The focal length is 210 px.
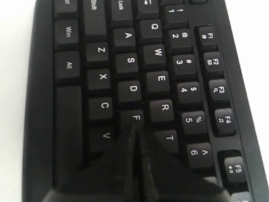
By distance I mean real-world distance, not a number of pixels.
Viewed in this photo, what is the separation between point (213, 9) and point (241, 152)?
101mm

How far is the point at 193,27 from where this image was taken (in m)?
0.147

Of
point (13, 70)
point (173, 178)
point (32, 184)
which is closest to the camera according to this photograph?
point (173, 178)

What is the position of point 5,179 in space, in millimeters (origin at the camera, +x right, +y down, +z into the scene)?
(-82, 55, 132)

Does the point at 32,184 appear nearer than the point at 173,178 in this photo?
No

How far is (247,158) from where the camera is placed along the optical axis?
12.5cm

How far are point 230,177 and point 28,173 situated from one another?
11.7cm

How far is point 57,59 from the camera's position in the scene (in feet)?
0.448

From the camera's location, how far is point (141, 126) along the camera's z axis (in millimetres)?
113

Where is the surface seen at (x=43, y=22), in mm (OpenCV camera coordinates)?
(-64, -49, 146)

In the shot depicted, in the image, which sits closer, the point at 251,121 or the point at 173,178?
the point at 173,178

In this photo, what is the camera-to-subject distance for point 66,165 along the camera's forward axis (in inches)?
4.74

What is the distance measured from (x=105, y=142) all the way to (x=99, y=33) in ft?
0.237

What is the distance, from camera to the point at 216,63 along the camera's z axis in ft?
0.453

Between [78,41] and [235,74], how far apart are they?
107mm

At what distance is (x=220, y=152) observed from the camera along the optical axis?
0.412ft

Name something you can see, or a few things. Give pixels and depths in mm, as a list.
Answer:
- keyboard (130,63): 136 mm

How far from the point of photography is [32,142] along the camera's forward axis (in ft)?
0.414
